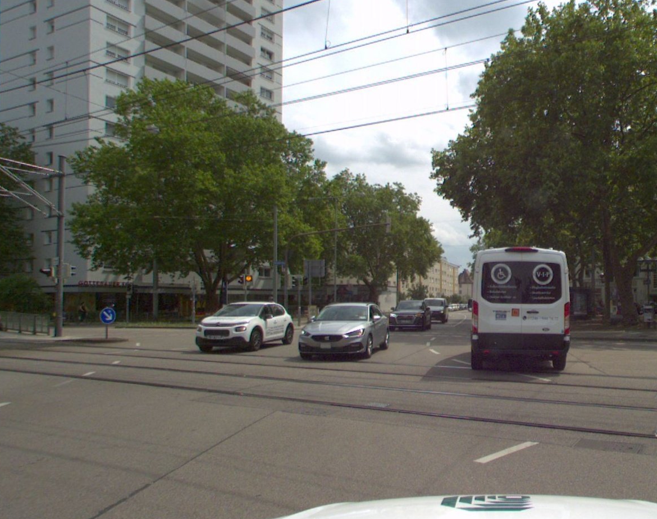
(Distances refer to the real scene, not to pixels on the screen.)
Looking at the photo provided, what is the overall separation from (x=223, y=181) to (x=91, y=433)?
4076cm

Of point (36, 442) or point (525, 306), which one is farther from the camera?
point (525, 306)

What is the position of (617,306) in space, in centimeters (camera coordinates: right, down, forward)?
(1848, 290, 3161)

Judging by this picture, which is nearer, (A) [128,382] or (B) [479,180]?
(A) [128,382]

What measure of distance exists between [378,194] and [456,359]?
197 ft

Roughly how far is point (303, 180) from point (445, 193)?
2539cm

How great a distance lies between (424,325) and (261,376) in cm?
1736

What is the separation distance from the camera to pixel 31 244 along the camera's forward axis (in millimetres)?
68066

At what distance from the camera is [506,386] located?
345 inches

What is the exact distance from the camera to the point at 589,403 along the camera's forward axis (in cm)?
673

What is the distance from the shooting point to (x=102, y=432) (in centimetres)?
723

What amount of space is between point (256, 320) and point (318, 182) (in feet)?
126

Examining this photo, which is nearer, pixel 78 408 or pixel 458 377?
pixel 78 408

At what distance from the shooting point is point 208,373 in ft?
41.0

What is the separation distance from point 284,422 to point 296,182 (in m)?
50.6

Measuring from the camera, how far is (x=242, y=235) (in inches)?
1960

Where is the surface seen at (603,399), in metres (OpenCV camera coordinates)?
(3.88, 1.98, 6.98)

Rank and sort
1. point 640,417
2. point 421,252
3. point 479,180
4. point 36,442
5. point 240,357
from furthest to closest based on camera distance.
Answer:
1. point 421,252
2. point 479,180
3. point 240,357
4. point 36,442
5. point 640,417

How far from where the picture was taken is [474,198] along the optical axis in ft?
95.3

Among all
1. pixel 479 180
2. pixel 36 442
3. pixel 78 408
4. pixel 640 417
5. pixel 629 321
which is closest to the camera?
pixel 640 417

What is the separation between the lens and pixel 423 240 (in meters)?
67.3

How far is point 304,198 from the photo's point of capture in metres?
57.1

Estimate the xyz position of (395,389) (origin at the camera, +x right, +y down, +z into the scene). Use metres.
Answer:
(1.16, 2.16, 9.09)
